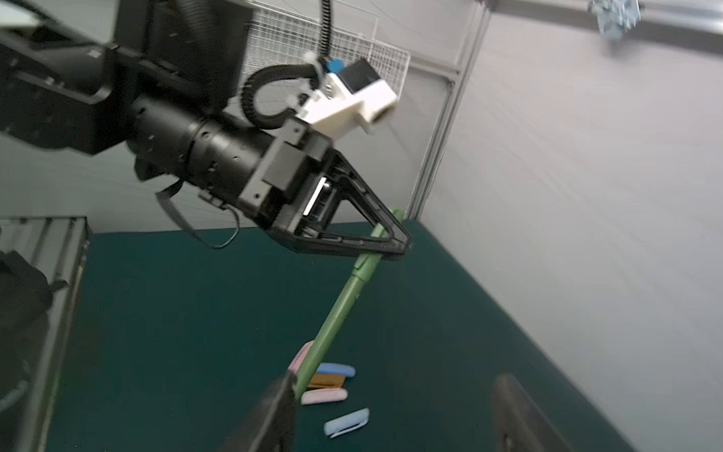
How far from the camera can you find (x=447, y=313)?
68.9 centimetres

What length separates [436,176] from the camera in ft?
3.084

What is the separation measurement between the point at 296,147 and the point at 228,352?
0.386 m

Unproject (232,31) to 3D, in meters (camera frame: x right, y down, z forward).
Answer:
(-0.078, -0.112, 0.213)

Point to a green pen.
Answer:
[337,311]

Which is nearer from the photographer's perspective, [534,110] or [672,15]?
[672,15]

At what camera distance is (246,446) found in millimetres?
77

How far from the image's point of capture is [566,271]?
0.629m

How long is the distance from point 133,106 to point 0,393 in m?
0.356

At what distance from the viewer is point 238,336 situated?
0.535 metres

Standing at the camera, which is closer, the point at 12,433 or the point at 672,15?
the point at 12,433

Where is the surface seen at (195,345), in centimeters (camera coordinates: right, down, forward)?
(-22.0, 14.9, 50.7)

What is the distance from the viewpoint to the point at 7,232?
588 mm

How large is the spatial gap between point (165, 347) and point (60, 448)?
0.126 metres

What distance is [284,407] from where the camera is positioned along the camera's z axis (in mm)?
95

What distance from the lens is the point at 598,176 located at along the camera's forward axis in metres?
0.567

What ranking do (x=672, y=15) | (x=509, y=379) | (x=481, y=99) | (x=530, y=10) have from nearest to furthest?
1. (x=509, y=379)
2. (x=672, y=15)
3. (x=530, y=10)
4. (x=481, y=99)

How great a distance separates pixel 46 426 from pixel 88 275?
219 millimetres
